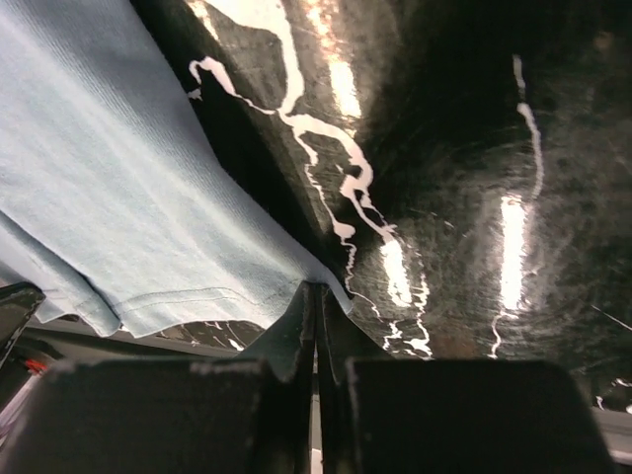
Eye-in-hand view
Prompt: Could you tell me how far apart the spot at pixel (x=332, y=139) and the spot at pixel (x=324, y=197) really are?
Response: The Euclidean distance from the spot at pixel (x=332, y=139) to the spot at pixel (x=324, y=197) measures 21 mm.

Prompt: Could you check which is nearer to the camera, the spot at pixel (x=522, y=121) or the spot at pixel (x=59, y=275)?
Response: Of the spot at pixel (x=522, y=121) and the spot at pixel (x=59, y=275), the shallower in depth is the spot at pixel (x=522, y=121).

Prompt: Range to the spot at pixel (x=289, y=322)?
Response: In camera coordinates, the spot at pixel (x=289, y=322) has a depth of 102 mm.

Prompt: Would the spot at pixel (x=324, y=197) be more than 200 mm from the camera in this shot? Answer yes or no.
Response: No.

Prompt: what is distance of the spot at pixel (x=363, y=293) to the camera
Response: Along the camera's viewing axis, the spot at pixel (x=363, y=293) is 149 mm out.

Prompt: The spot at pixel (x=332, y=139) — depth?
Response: From the lens, the spot at pixel (x=332, y=139) is about 102 mm away.

